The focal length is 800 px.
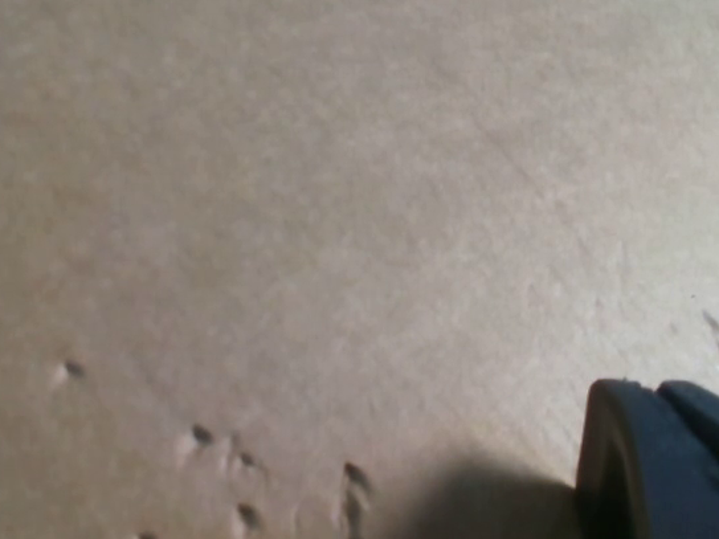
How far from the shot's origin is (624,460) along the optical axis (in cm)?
9.2

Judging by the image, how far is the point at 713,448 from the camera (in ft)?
0.313

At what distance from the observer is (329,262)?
0.115 meters

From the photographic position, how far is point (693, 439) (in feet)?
0.320

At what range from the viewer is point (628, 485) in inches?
3.45

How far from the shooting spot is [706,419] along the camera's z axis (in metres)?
0.098

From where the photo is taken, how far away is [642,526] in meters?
0.076

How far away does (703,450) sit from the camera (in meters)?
0.094
